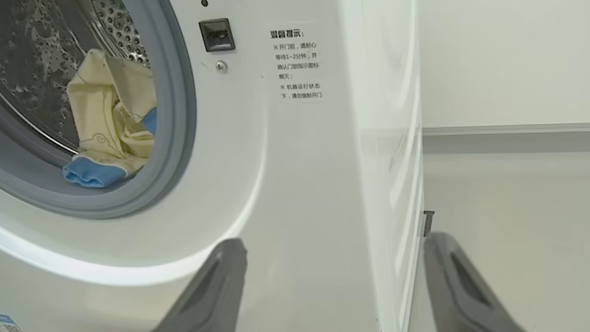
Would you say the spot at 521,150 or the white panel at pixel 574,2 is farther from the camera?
spot at 521,150
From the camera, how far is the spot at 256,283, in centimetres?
42.8
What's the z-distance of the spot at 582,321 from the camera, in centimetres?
58.3
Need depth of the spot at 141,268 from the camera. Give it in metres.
0.497
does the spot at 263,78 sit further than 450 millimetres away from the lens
No
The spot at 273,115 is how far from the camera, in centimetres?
32.5
